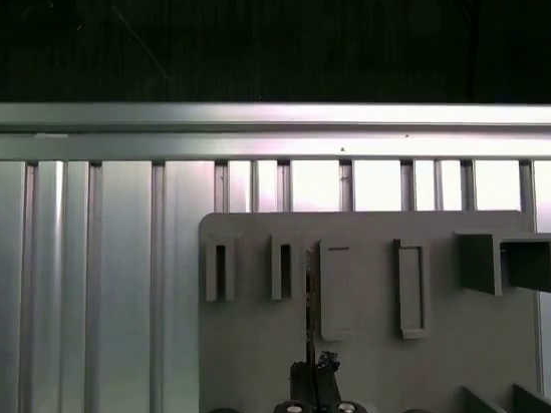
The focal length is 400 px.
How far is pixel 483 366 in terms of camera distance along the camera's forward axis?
0.781 ft

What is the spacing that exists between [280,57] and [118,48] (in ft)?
1.42

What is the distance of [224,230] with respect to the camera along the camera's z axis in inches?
9.48

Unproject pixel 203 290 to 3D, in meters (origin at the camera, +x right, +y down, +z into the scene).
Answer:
(-0.044, 0.051, 0.241)

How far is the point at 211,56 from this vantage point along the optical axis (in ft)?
3.50

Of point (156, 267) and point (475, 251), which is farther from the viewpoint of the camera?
point (156, 267)

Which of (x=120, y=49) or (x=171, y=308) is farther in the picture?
(x=120, y=49)

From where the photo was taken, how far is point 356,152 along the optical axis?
252mm

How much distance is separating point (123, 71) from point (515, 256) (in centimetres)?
107.0

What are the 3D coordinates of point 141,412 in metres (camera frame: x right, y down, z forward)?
(-0.082, 0.126, 0.241)

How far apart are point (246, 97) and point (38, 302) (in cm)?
89.0

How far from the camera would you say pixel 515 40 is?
1.07m

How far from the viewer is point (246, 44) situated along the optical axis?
42.09 inches

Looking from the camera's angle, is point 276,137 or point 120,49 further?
point 120,49

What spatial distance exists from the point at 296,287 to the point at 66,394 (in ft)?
0.51

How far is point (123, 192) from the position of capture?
0.816ft

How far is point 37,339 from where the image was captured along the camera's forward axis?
0.796ft

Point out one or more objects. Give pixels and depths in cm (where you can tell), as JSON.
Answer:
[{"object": "ram", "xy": [311, 298]}, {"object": "holder plate", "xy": [366, 368], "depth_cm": 23.7}]
